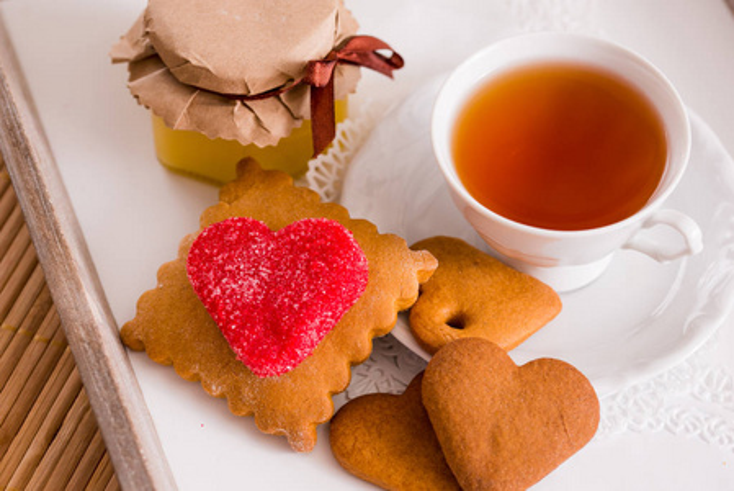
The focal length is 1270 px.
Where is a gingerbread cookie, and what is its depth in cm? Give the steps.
Pixel: (295, 373)
Edges: (154, 360), (425, 252)
Span in the image = sqrt((425 - 154)**2 + (360 - 252)**2) = 292 px
Physical span ~ 9.9 cm
Distance from the camera = focal length * physical span / span in the image = 1270 * 9.9 / 292 = 43.1 cm
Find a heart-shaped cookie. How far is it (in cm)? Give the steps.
Pixel: (277, 287)
Edges: (195, 290), (367, 280)
Span in the image = sqrt((367 - 195)**2 + (290 - 280)**2) = 172 px
Physical span ~ 5.7 cm
Distance from the camera = focal length * physical span / span in the image = 1270 * 5.7 / 172 = 42.1 cm
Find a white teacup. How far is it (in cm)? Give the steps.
Pixel: (586, 243)
Edges: (491, 46), (657, 259)
Span in the image = sqrt((657 - 491)**2 + (259 - 46)**2) = 270 px
Physical span ~ 9.3 cm
Distance from the camera = focal length * physical span / span in the image = 1270 * 9.3 / 270 = 43.7 cm
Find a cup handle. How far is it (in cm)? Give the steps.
Pixel: (662, 247)
Edges: (623, 246), (700, 231)
Span in the image = sqrt((700 - 623)**2 + (246 - 231)**2) = 78 px
Physical span ~ 2.6 cm
Distance from the camera = focal length * physical span / span in the image = 1270 * 2.6 / 78 = 42.3 cm
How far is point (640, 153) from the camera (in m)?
0.450
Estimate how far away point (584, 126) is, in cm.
46.3
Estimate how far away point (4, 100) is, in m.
0.462
